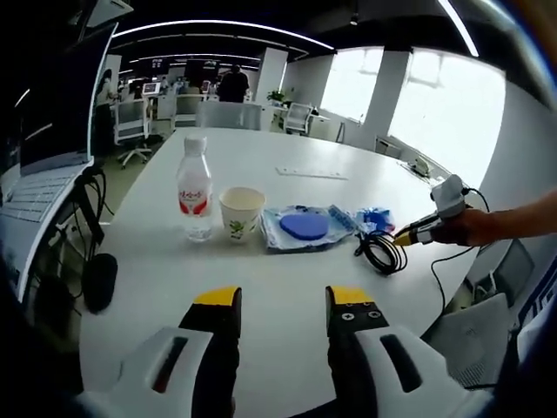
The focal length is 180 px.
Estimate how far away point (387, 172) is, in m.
0.98
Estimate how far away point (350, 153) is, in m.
1.10
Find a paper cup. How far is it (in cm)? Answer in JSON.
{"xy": [240, 218], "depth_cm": 27.4}
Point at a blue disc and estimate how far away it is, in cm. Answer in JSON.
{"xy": [306, 226], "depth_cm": 37.5}
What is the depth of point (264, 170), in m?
0.58
